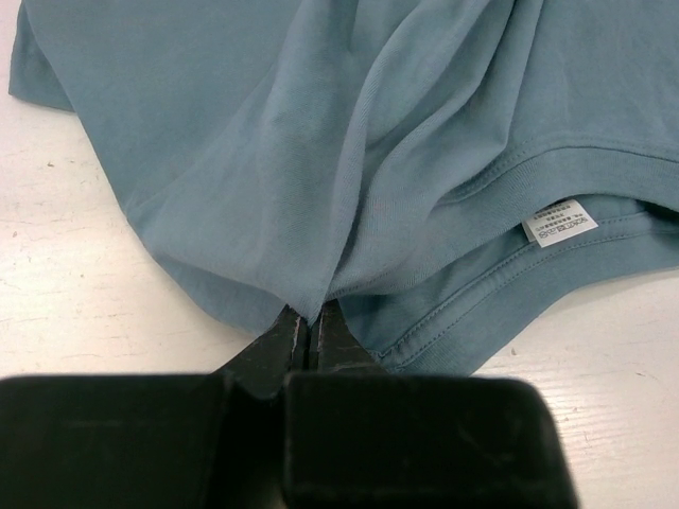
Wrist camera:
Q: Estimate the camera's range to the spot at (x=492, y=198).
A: 18.0 centimetres
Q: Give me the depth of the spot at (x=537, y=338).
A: 20.8 centimetres
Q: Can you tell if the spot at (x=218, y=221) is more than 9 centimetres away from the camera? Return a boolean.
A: true
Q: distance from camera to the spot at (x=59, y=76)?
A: 23.0 centimetres
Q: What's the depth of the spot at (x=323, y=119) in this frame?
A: 16.6 centimetres
